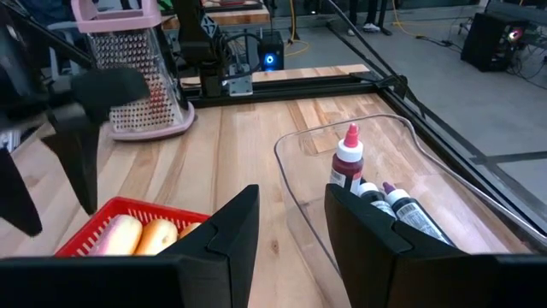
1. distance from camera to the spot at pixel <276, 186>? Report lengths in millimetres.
The camera is 401 millimetres from the spot at pixel <276, 186>.
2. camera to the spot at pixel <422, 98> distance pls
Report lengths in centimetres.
Looks like 236.3 centimetres.
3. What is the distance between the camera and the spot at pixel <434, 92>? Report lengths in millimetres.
The camera is 2448 millimetres from the spot at pixel <434, 92>.
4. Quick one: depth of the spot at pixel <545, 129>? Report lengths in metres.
Approximately 1.920 metres.
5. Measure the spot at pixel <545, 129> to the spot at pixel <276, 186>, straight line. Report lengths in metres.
Straight line: 2.443 metres.
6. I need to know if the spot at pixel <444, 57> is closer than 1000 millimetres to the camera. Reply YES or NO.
NO
